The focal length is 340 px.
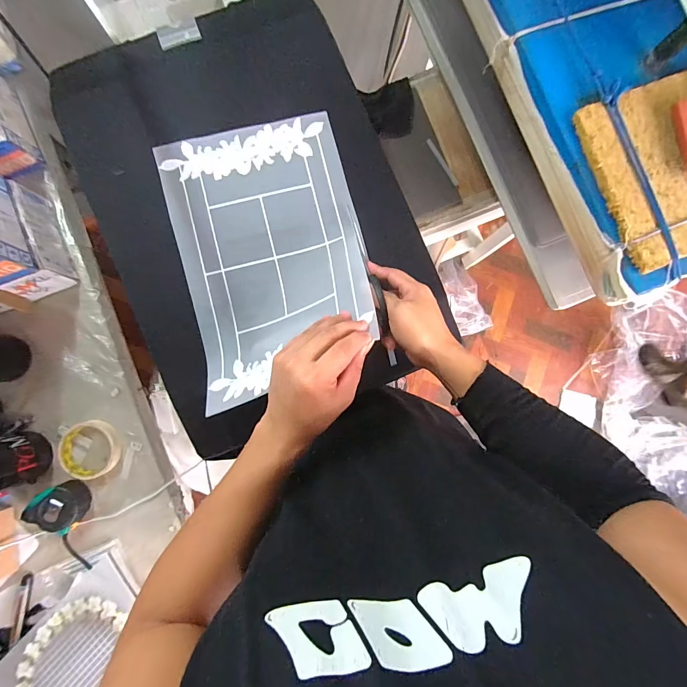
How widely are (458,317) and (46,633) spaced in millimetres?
1388

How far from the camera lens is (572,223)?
1.342 feet

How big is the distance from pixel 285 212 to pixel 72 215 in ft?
1.453

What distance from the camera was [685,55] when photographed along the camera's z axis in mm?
366

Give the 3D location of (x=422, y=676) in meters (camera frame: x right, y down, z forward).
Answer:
(0.037, 0.158, 0.164)

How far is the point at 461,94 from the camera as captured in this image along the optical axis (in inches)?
21.04

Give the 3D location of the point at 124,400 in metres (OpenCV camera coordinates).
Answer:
(-0.381, 0.099, 0.599)

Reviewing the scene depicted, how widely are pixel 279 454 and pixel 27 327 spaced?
1.842ft

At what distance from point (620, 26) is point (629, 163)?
14.7cm

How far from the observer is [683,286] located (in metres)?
1.550

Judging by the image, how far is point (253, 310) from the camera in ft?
1.563

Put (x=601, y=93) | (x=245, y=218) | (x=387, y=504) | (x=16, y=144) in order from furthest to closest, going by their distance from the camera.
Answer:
(x=16, y=144)
(x=245, y=218)
(x=601, y=93)
(x=387, y=504)

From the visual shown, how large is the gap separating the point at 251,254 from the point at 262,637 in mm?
420

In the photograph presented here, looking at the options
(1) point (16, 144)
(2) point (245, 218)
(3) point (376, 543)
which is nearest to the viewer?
(3) point (376, 543)

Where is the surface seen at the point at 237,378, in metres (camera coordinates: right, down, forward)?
(-0.135, 0.045, 0.439)

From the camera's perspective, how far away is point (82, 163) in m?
0.501

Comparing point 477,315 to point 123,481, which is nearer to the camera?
point 123,481

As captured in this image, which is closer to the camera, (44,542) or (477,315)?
(44,542)

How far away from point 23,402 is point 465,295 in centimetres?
134.2

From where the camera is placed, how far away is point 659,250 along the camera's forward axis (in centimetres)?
36.1

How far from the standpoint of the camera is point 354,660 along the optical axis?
175 millimetres

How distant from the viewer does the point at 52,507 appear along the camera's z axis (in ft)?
1.794

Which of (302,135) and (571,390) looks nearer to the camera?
(302,135)
